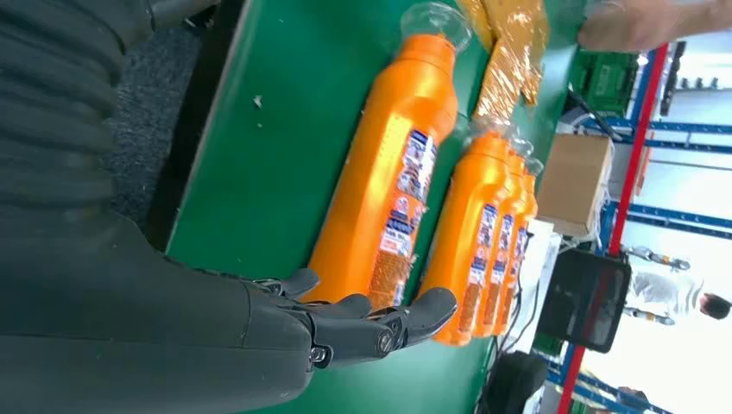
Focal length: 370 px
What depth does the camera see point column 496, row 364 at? 808 mm
